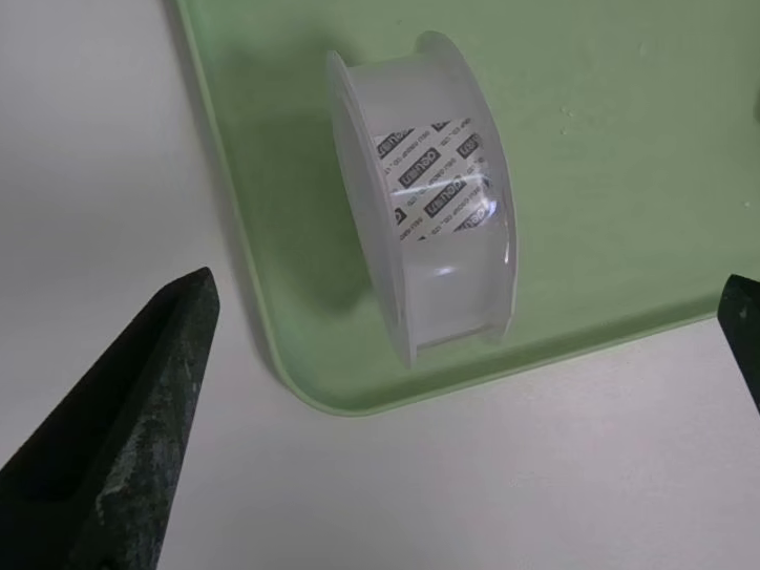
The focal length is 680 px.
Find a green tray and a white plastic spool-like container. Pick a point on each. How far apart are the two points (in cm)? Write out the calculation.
Green tray: pixel (629, 39), depth ≈ 29.3 cm
White plastic spool-like container: pixel (414, 128), depth ≈ 18.3 cm
Difference in the image plane ≈ 11.6 cm
Depth difference = 29.3 − 18.3 = 11.0 cm
Total distance = √(difference in the image plane² + depth difference²) = √(11.6² + 11.0²) = 16.0 cm
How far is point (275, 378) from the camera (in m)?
0.28
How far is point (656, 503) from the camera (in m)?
0.32
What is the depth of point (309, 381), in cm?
28.2
